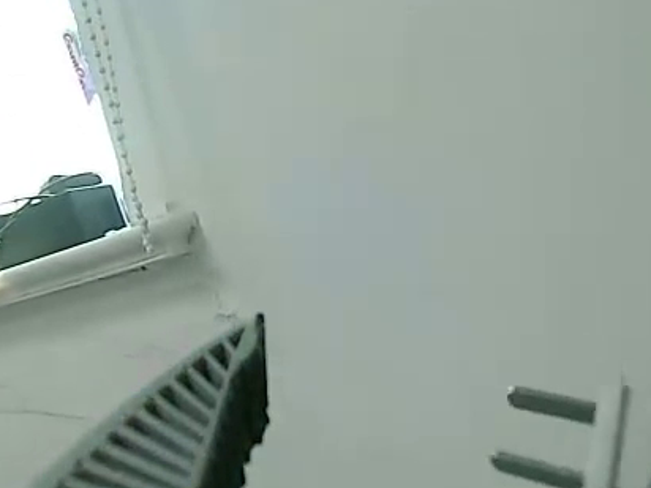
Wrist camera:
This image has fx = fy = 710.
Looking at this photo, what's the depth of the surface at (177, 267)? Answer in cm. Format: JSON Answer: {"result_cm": 58.3}
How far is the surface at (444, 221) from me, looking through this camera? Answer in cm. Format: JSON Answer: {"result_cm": 48.5}
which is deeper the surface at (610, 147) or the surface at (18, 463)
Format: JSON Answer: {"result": "surface at (18, 463)"}
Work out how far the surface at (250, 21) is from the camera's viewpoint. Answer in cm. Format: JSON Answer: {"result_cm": 52.2}
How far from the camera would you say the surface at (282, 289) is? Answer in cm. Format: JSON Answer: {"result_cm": 54.6}
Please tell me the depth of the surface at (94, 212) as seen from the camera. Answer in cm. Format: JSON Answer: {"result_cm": 64.2}
